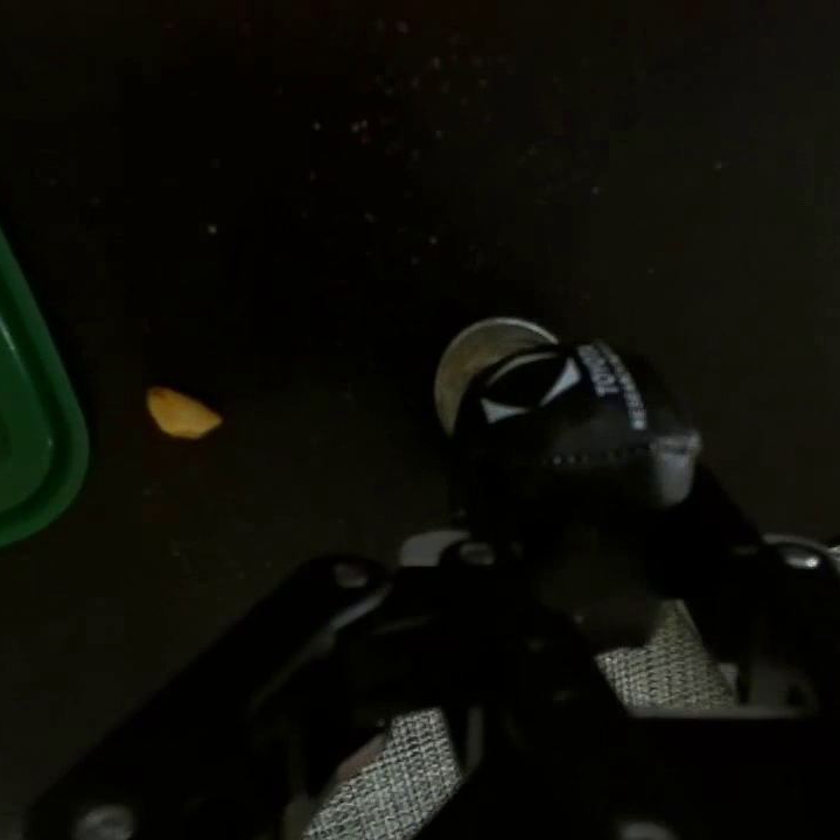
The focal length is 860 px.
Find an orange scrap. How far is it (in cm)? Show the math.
Location: (184, 413)
Opposite edges: (145, 402), (213, 431)
Span in the image = √((213 − 145)² + (431 − 402)²) = 74 px
Physical span ≈ 1.5 cm
Depth = focal length × physical span ÷ span in the image = 860 × 1.5 ÷ 74 = 17.4 cm
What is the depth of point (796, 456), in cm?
22.9
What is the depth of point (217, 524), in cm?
20.0
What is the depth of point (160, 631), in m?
0.207
